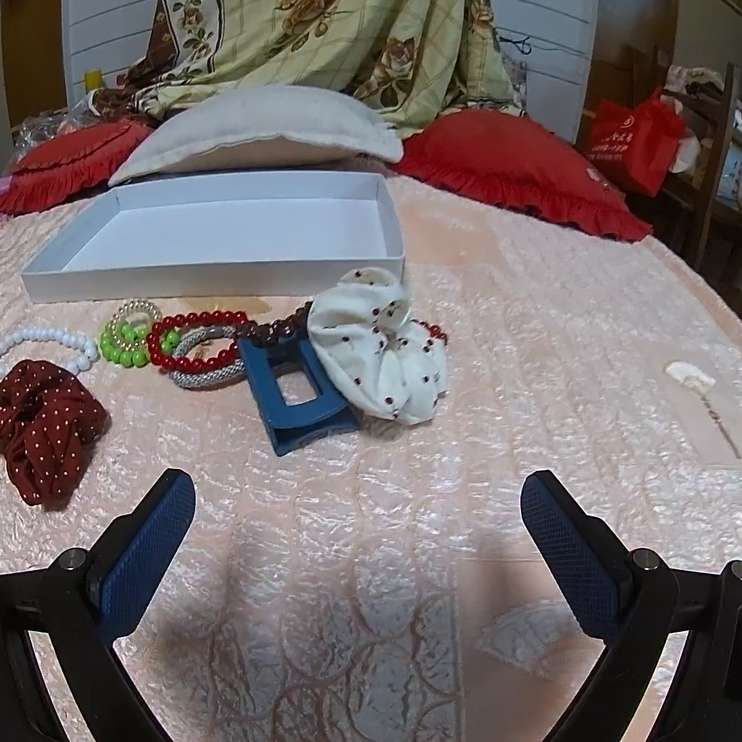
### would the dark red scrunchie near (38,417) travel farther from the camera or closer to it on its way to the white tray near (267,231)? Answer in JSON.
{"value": "farther"}

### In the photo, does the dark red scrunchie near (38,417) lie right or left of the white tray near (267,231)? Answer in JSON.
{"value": "left"}

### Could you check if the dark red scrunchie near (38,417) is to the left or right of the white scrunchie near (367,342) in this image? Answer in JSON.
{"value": "left"}

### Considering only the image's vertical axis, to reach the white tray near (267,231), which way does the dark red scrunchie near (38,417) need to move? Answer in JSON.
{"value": "up"}

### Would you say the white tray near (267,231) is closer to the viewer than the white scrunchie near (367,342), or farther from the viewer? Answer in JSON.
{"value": "farther"}

